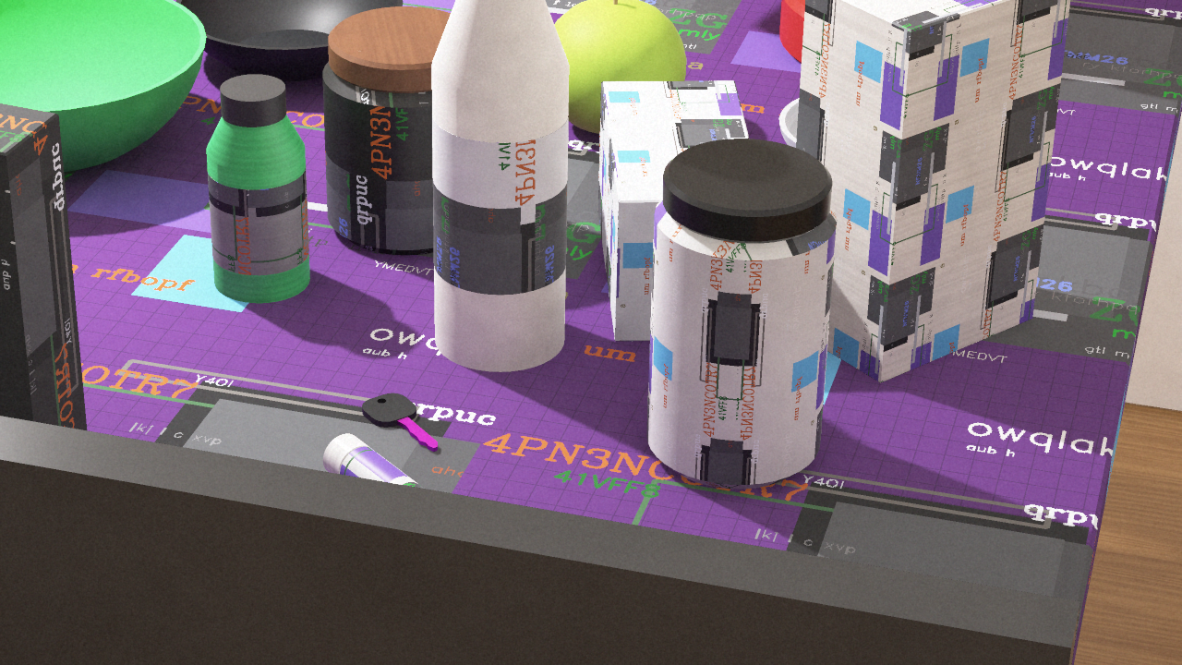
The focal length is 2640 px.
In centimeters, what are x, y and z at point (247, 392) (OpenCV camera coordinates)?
(-15.3, 2.7, 117.4)

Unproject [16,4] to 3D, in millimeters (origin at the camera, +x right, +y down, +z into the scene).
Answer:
(-311, -178, 1427)

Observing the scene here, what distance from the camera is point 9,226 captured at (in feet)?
3.255

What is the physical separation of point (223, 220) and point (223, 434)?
5.06 inches

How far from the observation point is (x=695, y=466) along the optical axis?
1.107 metres

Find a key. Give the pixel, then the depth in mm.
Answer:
[396,415], 1155 mm

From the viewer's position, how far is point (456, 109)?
1.135 meters

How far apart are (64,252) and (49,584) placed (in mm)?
335

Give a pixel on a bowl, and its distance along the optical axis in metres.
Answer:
[275, 31], 1.509 metres

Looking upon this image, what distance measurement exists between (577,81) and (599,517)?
34.5cm

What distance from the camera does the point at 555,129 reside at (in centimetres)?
114.7

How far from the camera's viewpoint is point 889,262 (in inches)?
45.68

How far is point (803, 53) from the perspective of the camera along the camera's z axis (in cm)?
116.4

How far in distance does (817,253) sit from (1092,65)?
491 mm

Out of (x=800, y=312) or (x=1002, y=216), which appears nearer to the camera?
(x=800, y=312)

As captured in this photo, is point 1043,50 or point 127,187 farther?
point 127,187

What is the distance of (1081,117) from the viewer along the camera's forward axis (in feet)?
4.722

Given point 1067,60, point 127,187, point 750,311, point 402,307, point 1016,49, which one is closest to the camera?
point 750,311

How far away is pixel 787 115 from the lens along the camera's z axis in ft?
4.530
